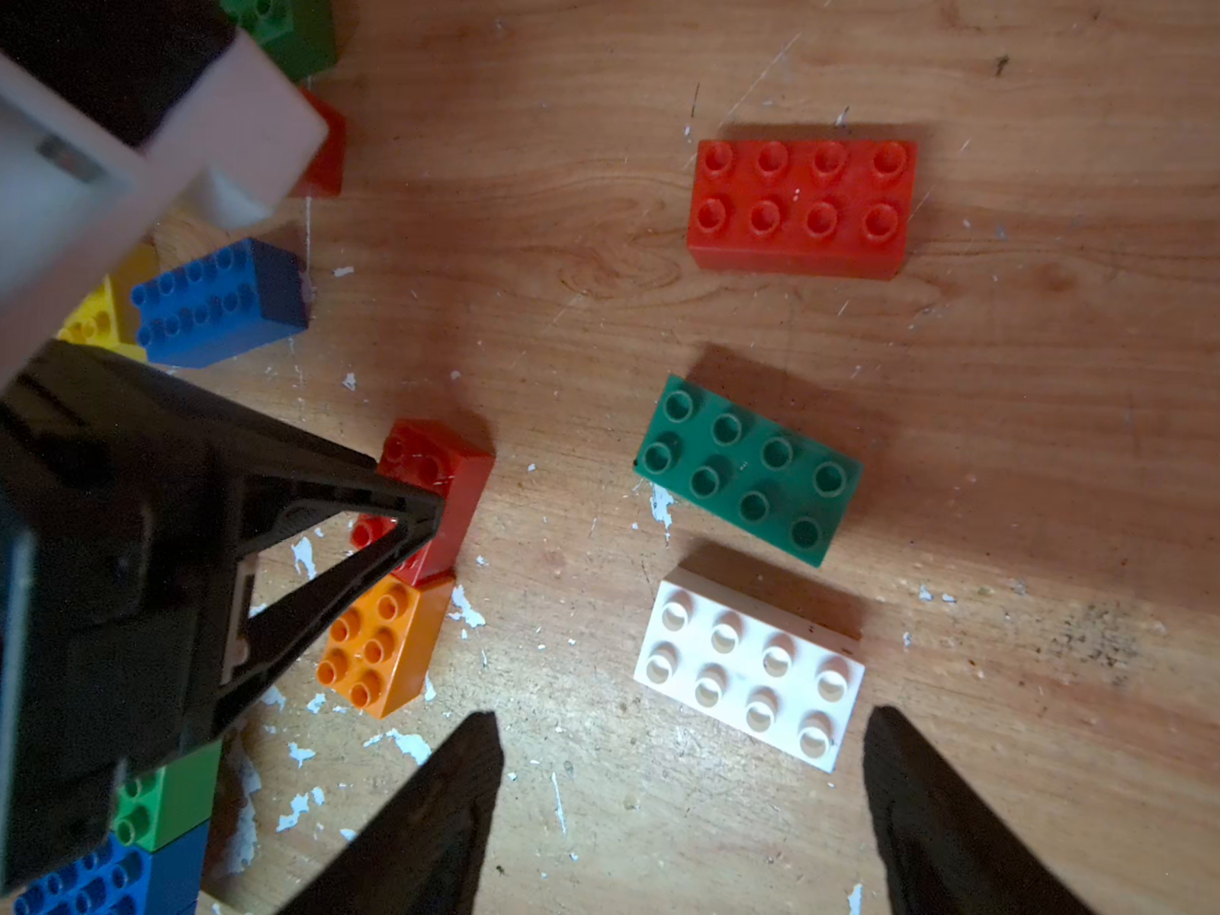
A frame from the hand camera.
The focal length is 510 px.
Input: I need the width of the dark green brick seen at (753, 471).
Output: 3.1 cm.
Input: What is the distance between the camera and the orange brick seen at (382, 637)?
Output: 18.9 cm.
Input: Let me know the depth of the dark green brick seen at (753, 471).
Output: 15.4 cm.
